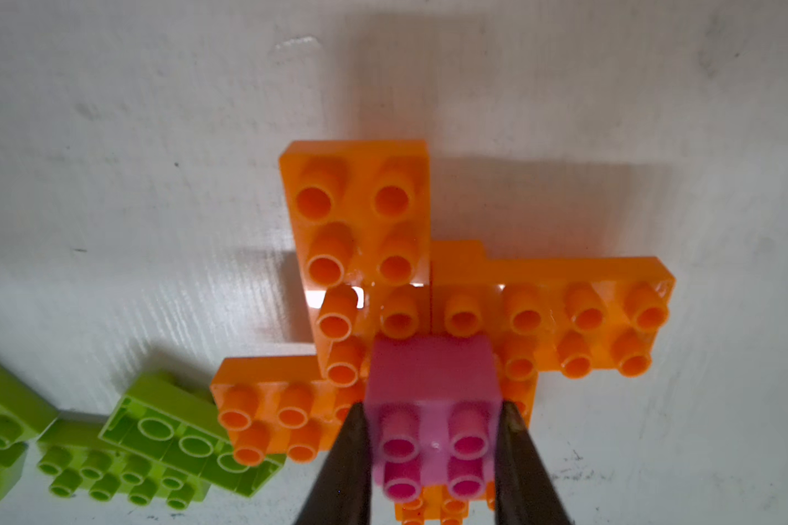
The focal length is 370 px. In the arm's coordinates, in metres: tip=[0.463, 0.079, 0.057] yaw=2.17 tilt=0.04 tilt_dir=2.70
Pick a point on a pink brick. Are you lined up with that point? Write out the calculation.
Pink brick: at (433, 368)
Spot straight below the gripper: (434, 428)
Error right in the image: about 0.000 m
Error up in the image: about 0.014 m
Image right, in the arm's axes = (cos(yaw), sin(yaw)) = (cos(2.17), sin(2.17)) = (-0.564, 0.826)
Image up, in the arm's axes = (-sin(yaw), cos(yaw)) = (-0.826, -0.564)
Move = error right * image right + error up * image up = 0.000 * (-0.564, 0.826) + 0.014 * (-0.826, -0.564) = (-0.012, -0.008) m
New position = tip + move = (0.463, 0.079) + (-0.012, -0.008) = (0.451, 0.071) m
Distance to move = sqrt((-0.012)^2 + (-0.008)^2) = 0.014 m
Lined up (within 0.02 m)? 0.014 < 0.02, so yes
